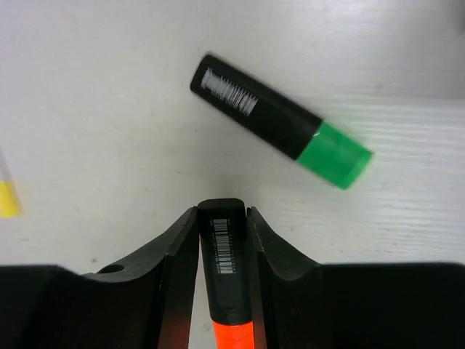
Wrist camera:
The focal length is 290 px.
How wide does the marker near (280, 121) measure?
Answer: The real width of the marker near (280, 121) is roughly 2.4 cm.
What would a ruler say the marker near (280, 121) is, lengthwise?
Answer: The longest measurement of the marker near (280, 121) is around 10.3 cm.
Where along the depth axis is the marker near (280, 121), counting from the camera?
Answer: The scene depth at the marker near (280, 121) is 15.0 cm.
